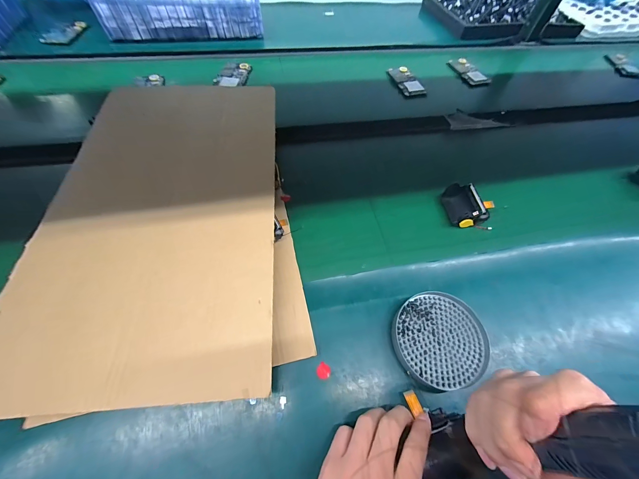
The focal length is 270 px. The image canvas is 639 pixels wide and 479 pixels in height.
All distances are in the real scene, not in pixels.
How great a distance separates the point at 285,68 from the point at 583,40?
0.950 m

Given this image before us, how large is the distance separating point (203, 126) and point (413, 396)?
547mm

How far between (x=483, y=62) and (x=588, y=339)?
0.876 m

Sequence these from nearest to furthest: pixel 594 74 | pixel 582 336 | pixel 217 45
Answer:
pixel 582 336 → pixel 217 45 → pixel 594 74

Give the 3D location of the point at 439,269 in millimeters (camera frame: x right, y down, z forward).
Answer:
(177, 44, 394)

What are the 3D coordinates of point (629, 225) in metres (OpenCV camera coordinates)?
(0.550, -0.025, 0.477)

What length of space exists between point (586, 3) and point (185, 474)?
1.682m

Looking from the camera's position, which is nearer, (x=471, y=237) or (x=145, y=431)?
(x=145, y=431)

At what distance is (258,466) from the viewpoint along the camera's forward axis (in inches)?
10.61

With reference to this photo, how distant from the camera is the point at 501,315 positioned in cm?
36.7

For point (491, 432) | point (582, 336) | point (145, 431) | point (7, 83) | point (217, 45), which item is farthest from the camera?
point (217, 45)

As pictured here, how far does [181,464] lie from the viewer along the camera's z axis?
0.271m

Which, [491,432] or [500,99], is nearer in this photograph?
[491,432]

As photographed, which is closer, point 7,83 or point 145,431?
point 145,431

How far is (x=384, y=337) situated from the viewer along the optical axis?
342mm

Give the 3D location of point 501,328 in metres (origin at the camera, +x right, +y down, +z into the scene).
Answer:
(0.243, 0.120, 0.359)

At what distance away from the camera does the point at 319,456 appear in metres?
0.277

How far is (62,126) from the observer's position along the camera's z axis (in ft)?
2.069

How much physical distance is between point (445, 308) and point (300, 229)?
9.24 inches

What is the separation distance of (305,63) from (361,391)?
746mm

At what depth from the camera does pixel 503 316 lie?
14.45 inches

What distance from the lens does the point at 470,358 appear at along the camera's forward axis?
0.327 meters

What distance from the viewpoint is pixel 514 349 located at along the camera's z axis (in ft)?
1.139
